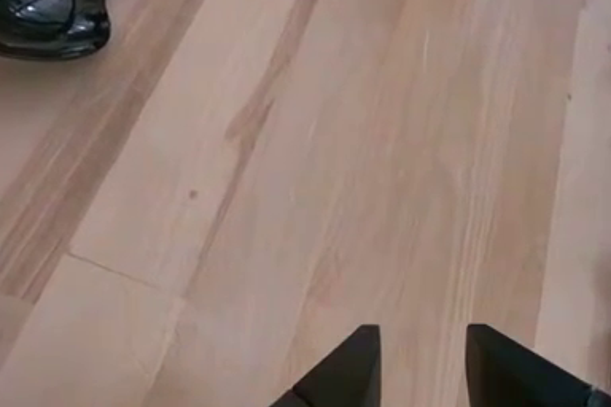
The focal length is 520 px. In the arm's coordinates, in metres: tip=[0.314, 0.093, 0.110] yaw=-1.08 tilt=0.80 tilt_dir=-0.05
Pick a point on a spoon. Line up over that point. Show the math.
Spoon: pixel (27, 15)
Spot straight below the gripper: (259, 376)
Error right in the image ≈ -0.098 m
Error up in the image ≈ 0.114 m
Image right, in the arm's axes = (cos(yaw), sin(yaw)) = (cos(-1.08), sin(-1.08)) = (0.471, -0.882)
Image up, in the arm's axes = (-sin(yaw), cos(yaw)) = (0.882, 0.471)
Move = error right · image right + error up · image up = -0.098 · (0.471, -0.882) + 0.114 · (0.882, 0.471) = (0.054, 0.140) m
New position = tip + move = (0.314, 0.093) + (0.054, 0.140) = (0.368, 0.233) m
Distance to move = √(0.054² + 0.140²) = 0.150 m
Already lined up (within 0.02 m)? 0.150 ≥ 0.02, so no
